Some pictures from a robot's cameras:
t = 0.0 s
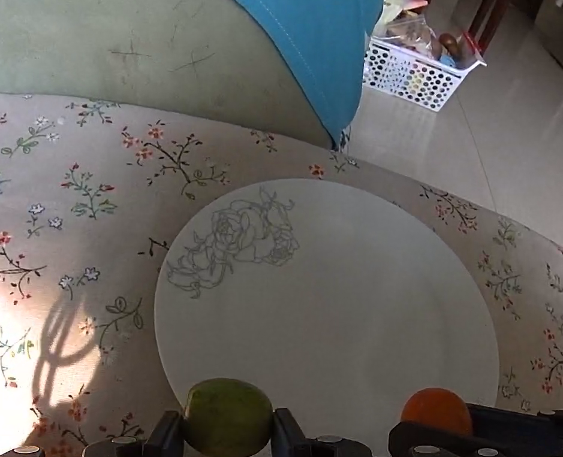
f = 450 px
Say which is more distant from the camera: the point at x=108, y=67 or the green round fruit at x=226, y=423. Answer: The point at x=108, y=67
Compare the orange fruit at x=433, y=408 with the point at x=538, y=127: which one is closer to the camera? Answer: The orange fruit at x=433, y=408
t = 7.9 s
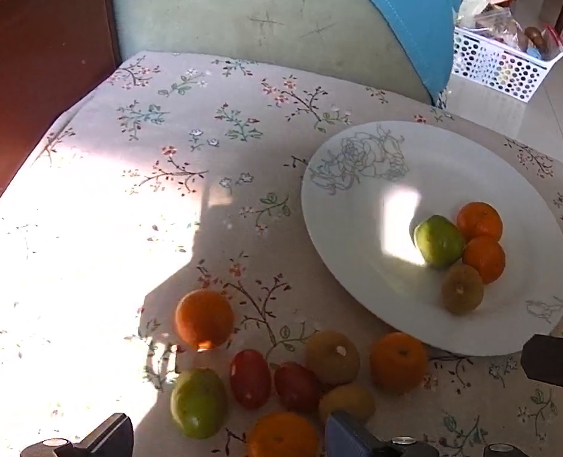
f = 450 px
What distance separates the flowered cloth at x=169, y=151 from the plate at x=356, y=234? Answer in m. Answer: 0.151 m
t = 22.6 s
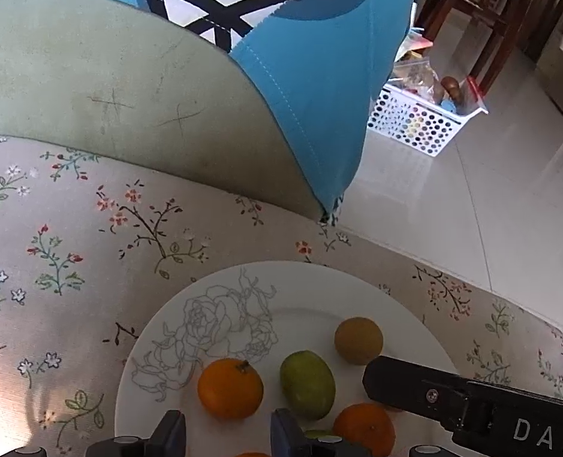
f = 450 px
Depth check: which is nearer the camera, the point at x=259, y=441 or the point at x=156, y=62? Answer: The point at x=259, y=441
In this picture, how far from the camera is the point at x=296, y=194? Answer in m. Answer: 0.318 m
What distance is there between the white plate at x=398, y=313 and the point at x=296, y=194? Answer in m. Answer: 0.108 m
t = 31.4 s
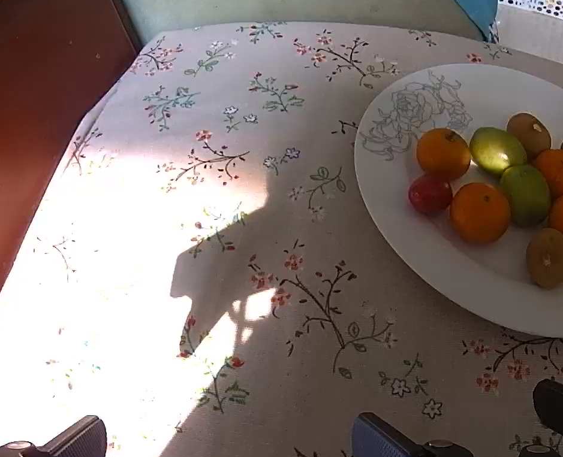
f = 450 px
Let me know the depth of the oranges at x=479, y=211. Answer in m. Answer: 0.212 m
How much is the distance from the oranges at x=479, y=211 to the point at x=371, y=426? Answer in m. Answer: 0.134 m
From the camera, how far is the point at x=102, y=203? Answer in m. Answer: 0.284 m
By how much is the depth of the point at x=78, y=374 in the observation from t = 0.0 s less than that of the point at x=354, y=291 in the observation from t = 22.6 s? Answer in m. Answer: 0.085 m
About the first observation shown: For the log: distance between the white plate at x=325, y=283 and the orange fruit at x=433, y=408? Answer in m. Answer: 0.114 m
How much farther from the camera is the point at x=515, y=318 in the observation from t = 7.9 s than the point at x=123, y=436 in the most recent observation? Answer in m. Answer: 0.059 m
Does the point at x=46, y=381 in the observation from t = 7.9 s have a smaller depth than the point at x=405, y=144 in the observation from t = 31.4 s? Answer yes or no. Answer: Yes
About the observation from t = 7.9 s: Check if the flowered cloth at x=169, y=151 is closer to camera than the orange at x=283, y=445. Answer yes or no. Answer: No
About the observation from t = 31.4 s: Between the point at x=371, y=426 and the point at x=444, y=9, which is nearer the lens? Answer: The point at x=371, y=426
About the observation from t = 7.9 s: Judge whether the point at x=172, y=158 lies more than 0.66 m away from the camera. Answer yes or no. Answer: No
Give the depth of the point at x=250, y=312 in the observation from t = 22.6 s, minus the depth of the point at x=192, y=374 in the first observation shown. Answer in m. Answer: 0.050 m
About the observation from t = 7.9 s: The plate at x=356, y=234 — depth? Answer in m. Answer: 0.287 m
